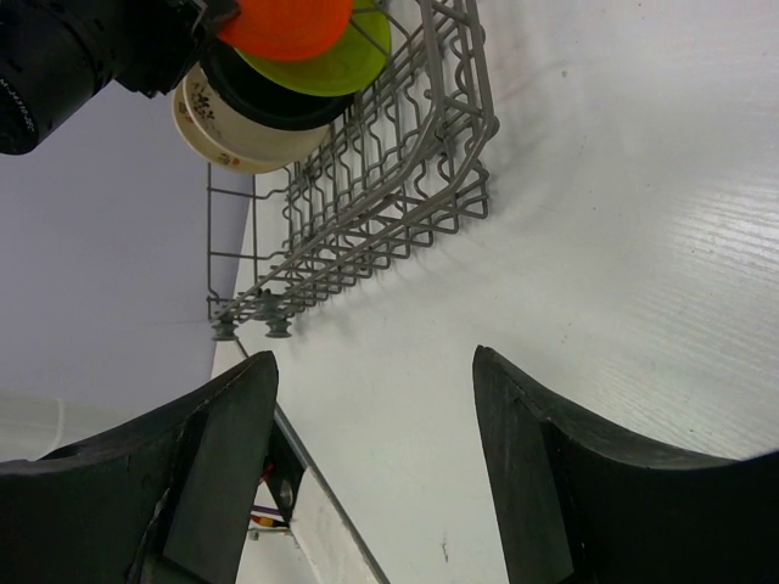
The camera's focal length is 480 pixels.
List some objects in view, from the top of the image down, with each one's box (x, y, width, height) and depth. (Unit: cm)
- gray wire dish rack: [208, 0, 291, 341]; 23.7 cm
- lime green bowl: [236, 0, 156, 97]; 40.5 cm
- black bowl: [200, 40, 154, 91]; 42.0 cm

